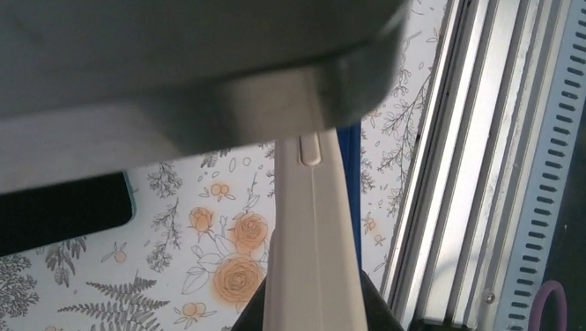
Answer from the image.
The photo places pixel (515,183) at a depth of 335 millimeters.
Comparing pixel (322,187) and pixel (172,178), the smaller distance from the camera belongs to pixel (322,187).
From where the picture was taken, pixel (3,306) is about 285 millimeters away.
